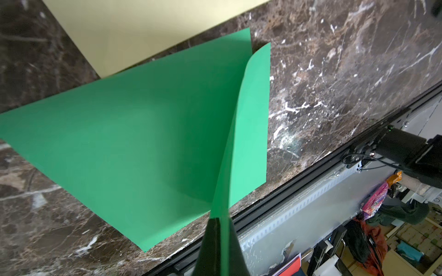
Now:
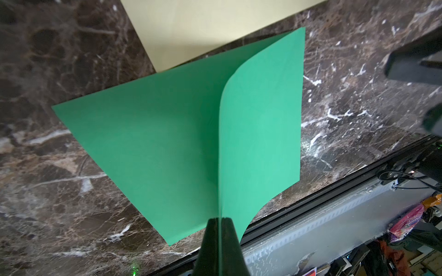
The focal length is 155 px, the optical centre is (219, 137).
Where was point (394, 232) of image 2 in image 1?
[365, 210]
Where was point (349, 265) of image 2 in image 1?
[331, 246]
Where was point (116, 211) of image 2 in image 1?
[79, 224]
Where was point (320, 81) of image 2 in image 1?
[272, 78]
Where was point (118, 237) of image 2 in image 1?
[85, 251]
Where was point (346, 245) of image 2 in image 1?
[326, 228]
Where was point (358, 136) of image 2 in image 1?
[318, 126]
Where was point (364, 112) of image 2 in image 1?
[320, 103]
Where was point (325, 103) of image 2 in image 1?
[281, 97]
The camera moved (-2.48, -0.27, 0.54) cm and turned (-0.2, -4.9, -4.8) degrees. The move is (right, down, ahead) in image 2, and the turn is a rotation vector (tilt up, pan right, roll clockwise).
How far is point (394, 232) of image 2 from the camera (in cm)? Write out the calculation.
In image 1: (365, 210)
Lens distortion: small, but non-square pixels can throw off triangulation
Estimated depth ~ 55.6 cm
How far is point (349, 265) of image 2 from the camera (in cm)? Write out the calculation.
In image 1: (331, 246)
Lens distortion: small, but non-square pixels can throw off triangulation
Estimated depth ~ 62.7 cm
